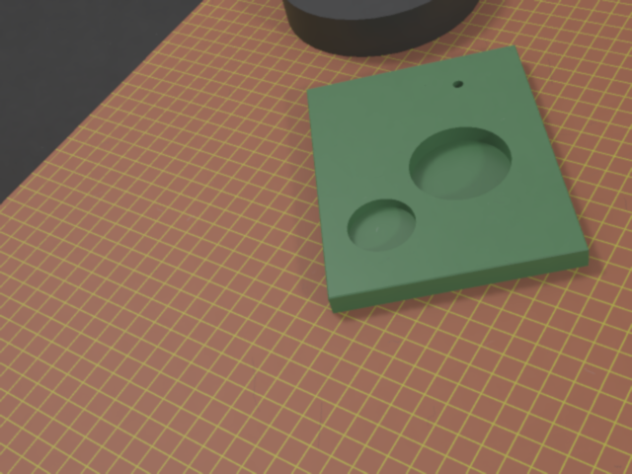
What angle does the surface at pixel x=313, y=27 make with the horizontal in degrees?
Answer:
about 90 deg
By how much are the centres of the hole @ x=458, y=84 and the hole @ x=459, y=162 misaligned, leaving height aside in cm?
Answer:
about 5 cm
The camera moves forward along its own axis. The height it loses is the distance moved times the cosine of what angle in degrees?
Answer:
about 42 deg
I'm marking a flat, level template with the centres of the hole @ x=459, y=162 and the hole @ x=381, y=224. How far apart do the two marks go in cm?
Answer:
about 5 cm
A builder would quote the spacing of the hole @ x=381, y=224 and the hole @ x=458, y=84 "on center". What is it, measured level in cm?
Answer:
about 9 cm
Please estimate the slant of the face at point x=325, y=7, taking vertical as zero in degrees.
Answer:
about 90 deg
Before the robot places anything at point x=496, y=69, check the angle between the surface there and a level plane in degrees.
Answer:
about 0 deg
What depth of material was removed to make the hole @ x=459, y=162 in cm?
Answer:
about 1 cm
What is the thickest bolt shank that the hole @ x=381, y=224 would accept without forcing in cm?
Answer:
about 3 cm
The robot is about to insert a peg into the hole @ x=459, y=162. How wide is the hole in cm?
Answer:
about 4 cm
